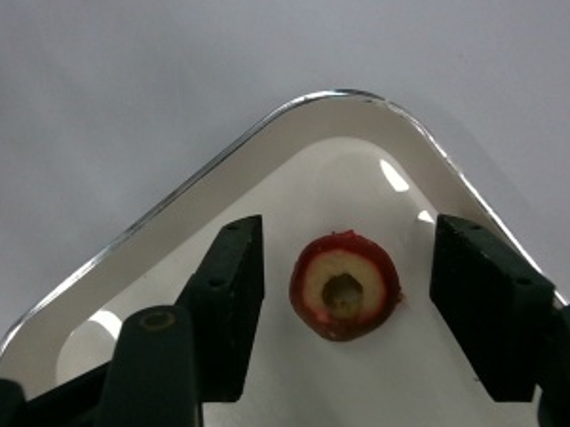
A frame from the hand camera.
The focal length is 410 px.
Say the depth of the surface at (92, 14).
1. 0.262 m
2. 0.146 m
2
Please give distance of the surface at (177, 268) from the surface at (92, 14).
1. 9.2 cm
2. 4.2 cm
1
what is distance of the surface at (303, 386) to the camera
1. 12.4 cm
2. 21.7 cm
1
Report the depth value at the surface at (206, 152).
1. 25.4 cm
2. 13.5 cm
2
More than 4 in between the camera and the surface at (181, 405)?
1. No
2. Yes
1
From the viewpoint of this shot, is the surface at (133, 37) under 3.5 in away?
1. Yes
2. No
2
